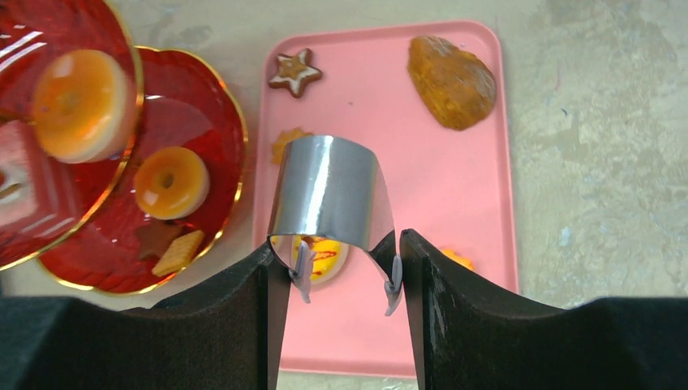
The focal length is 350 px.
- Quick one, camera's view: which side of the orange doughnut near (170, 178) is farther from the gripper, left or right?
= left
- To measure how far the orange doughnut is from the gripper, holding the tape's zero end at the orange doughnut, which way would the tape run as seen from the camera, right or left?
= right
